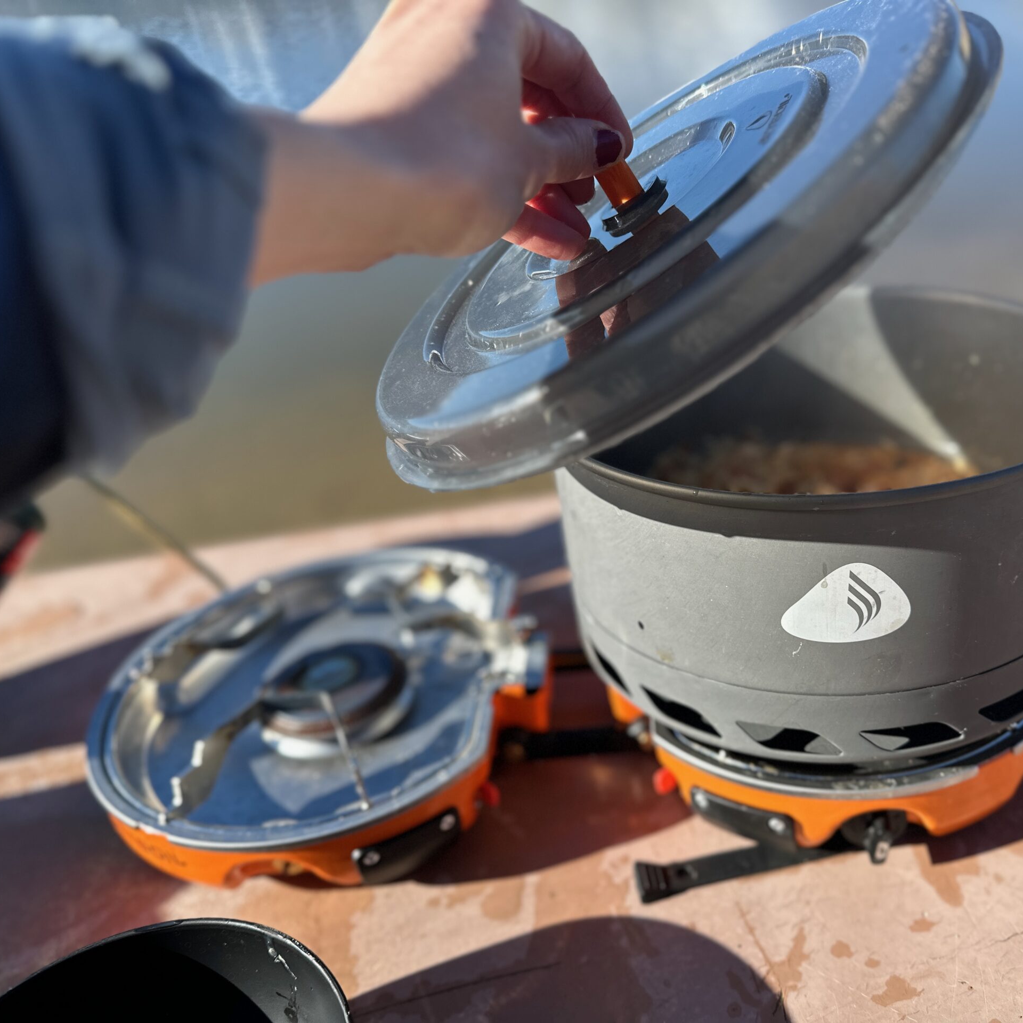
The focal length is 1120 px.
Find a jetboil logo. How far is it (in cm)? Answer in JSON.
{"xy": [849, 607], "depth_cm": 41.7}
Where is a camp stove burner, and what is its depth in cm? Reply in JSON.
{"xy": [317, 720], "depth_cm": 55.2}
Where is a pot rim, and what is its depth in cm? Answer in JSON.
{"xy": [893, 494], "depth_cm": 38.9}
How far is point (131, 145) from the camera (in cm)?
27.7
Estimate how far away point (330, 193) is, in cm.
31.1
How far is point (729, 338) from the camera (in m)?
0.349
